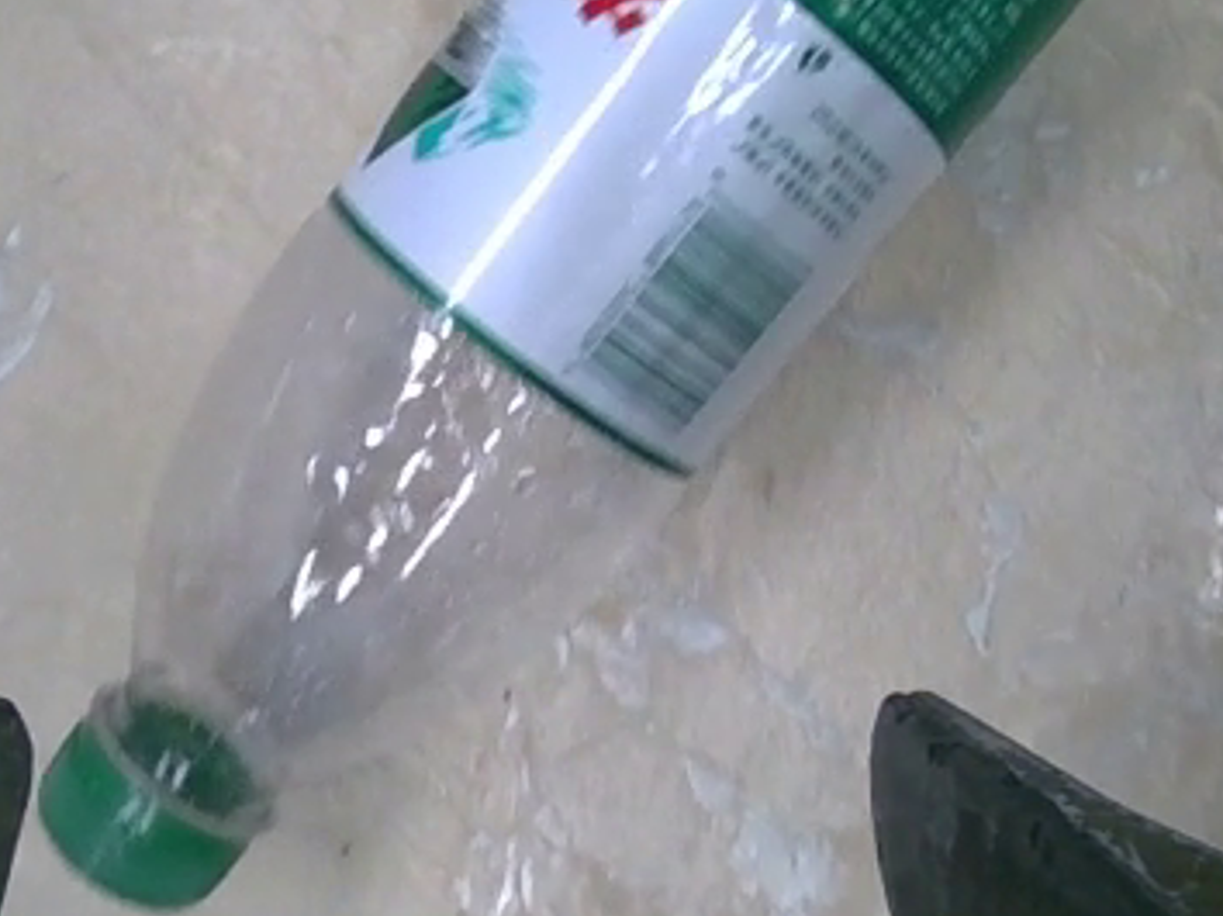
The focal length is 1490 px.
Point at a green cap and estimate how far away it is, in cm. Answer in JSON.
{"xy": [146, 810], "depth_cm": 21.1}
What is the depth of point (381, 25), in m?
0.239
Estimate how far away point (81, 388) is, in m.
0.255
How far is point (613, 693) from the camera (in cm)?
24.5
